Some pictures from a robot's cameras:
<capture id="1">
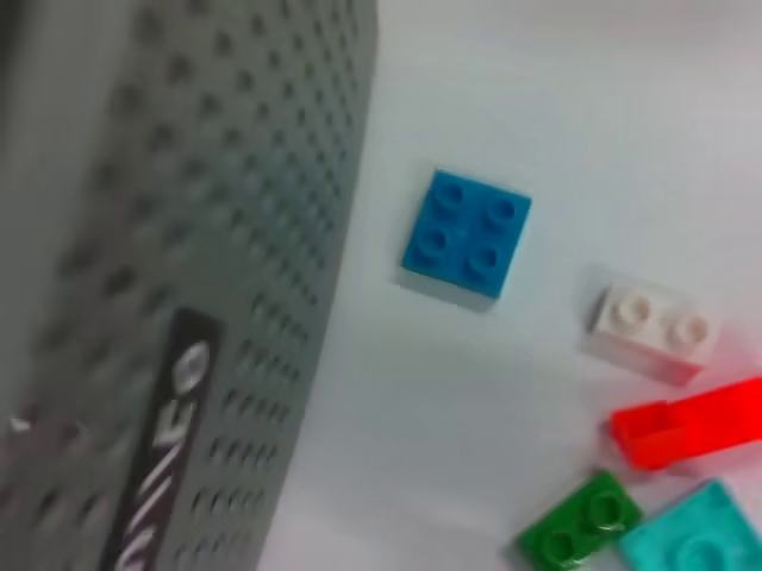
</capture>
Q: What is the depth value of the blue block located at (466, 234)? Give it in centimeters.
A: 21.6
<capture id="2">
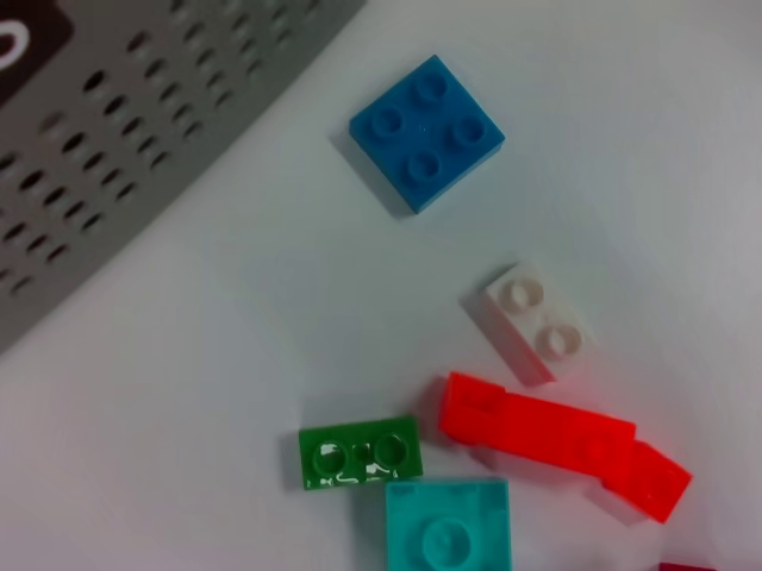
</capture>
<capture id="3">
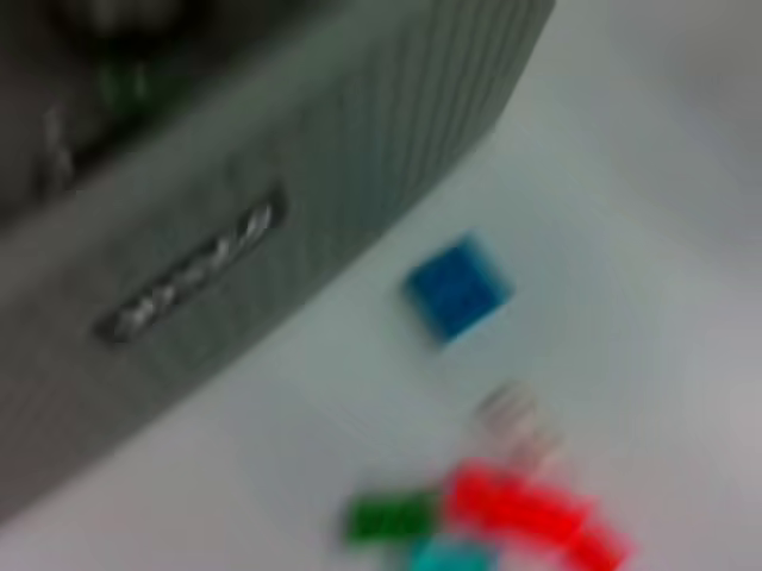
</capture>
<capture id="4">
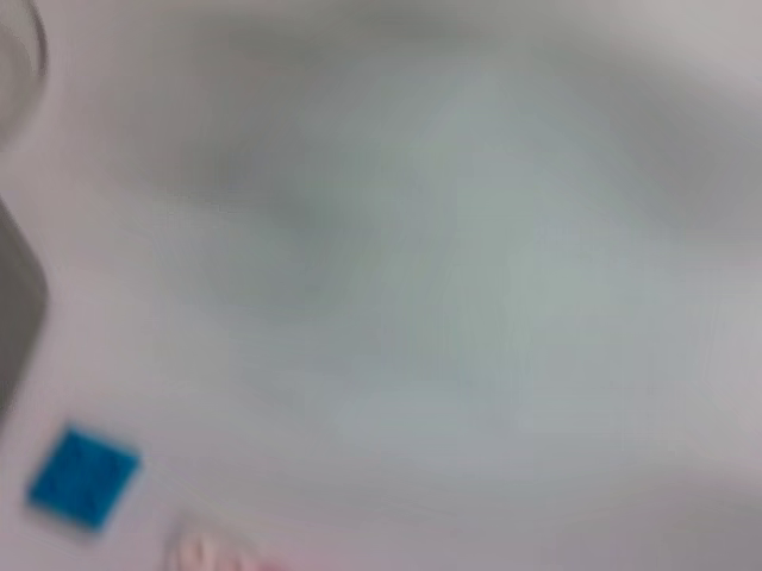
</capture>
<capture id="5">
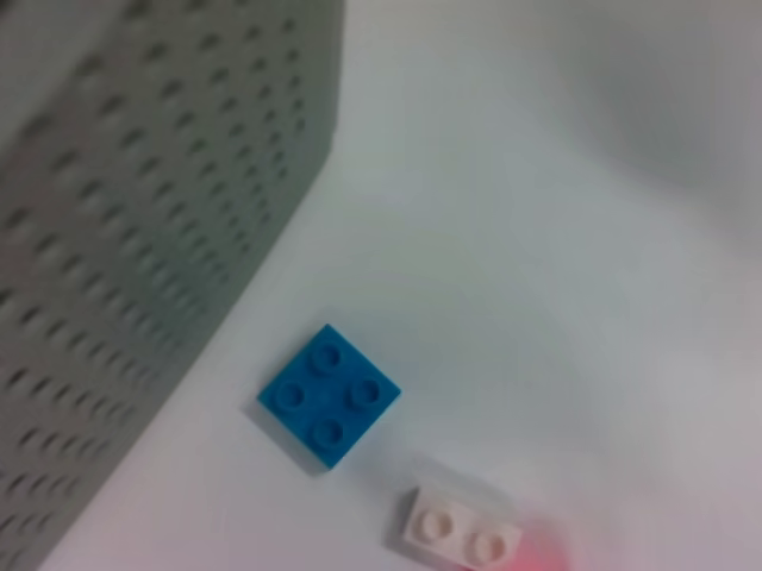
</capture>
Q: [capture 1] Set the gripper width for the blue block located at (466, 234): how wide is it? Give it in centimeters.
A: 3.0
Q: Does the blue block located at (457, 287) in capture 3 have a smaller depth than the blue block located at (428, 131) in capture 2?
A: No.
